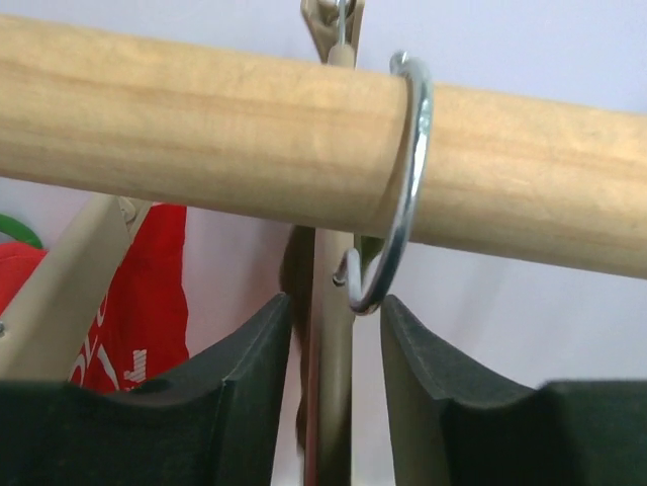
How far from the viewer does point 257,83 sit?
6.4cm

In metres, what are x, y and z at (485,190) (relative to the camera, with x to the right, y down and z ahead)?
(0.024, -0.008, 0.063)

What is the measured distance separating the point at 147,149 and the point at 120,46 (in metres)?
0.016

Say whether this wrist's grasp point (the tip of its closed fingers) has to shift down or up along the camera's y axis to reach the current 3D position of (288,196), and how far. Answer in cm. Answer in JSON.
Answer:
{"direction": "up", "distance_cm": 2.8}

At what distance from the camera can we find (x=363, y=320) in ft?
1.263

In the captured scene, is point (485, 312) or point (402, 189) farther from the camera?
point (485, 312)

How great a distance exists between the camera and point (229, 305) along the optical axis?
379 mm

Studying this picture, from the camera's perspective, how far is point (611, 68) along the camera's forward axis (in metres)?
0.265

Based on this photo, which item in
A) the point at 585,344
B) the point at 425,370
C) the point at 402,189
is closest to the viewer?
the point at 402,189

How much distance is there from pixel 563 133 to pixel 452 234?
0.073 feet

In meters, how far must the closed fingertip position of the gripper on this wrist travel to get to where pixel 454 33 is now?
0.199

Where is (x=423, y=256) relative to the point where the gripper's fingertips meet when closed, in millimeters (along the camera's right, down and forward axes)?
(76, -10, 199)

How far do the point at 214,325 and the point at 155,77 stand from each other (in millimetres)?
349

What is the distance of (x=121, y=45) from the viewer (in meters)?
0.067

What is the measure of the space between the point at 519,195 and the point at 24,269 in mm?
294

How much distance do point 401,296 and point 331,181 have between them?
31.9 centimetres

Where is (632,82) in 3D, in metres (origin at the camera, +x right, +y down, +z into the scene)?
(0.198, -0.103, 0.269)

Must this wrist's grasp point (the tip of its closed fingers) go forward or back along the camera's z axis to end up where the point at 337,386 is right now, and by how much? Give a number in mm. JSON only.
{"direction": "back", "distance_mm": 45}

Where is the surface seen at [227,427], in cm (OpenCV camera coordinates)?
(-1.4, 2.7, 6.3)

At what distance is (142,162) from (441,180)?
0.045 m

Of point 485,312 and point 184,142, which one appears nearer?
point 184,142

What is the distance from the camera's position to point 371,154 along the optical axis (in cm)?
6.2

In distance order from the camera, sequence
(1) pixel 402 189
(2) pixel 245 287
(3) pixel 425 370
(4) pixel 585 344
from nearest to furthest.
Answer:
(1) pixel 402 189 < (3) pixel 425 370 < (2) pixel 245 287 < (4) pixel 585 344

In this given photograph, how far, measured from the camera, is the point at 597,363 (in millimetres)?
416

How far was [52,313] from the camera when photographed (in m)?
0.125

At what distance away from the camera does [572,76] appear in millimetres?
270

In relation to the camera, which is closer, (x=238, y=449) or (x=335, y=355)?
(x=238, y=449)
